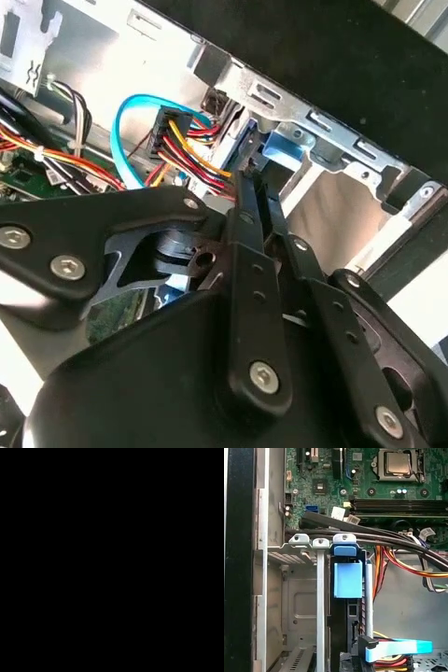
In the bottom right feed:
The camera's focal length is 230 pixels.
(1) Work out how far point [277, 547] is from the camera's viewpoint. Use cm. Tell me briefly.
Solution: The z-distance from the camera to point [277, 547] is 17.7 cm.
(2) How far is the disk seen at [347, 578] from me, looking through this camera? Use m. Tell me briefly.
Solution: In camera coordinates, the disk seen at [347, 578] has a depth of 0.173 m.
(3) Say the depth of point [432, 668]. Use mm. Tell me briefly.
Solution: From the lens, point [432, 668] is about 271 mm away.
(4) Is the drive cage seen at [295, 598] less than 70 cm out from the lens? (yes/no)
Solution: Yes.
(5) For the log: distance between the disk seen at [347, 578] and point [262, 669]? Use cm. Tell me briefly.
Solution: distance from the disk seen at [347, 578] to point [262, 669] is roughly 8.6 cm
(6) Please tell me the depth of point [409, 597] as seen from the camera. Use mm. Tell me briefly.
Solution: The z-distance from the camera to point [409, 597] is 327 mm.
